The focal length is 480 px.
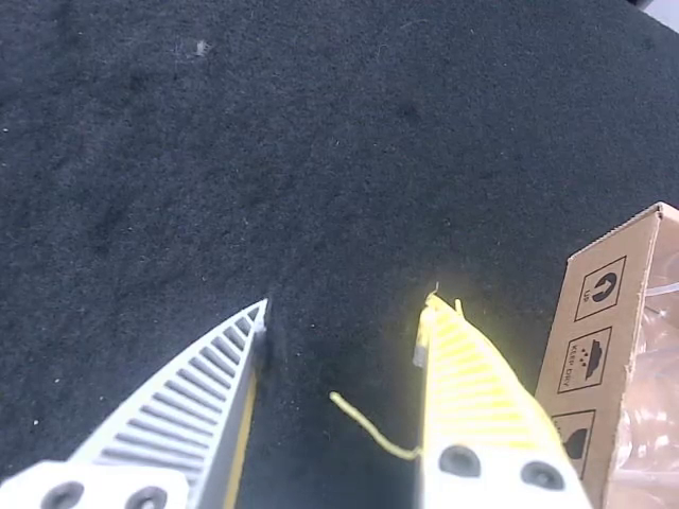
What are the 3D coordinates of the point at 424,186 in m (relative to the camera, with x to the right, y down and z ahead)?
(0.046, -0.030, 0.229)

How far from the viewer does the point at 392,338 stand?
0.639ft

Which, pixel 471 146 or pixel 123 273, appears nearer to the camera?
pixel 123 273

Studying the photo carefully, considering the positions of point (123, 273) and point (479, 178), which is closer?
point (123, 273)

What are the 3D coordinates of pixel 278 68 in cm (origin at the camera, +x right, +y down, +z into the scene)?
(-2.4, -8.9, 23.9)

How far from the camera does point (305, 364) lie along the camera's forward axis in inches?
7.22

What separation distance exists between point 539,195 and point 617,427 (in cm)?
12.7

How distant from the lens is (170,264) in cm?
18.7

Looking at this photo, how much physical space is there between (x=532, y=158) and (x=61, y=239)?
8.77 inches

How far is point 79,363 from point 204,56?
0.488 feet

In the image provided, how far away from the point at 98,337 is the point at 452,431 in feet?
0.440

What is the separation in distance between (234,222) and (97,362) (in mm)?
73

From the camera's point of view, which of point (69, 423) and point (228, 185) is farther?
point (228, 185)

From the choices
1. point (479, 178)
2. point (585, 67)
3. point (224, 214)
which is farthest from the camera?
point (585, 67)

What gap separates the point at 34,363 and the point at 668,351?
25.1 centimetres

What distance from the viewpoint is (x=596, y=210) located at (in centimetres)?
24.8

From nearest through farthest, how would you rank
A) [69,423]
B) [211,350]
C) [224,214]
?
[211,350]
[69,423]
[224,214]

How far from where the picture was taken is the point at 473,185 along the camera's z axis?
23.6cm

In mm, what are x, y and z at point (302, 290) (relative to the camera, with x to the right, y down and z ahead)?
(-10, 17, 195)

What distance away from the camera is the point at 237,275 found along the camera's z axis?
7.54 inches

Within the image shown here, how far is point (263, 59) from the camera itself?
0.240 metres

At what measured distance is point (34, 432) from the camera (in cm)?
15.6

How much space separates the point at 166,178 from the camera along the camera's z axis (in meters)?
0.202
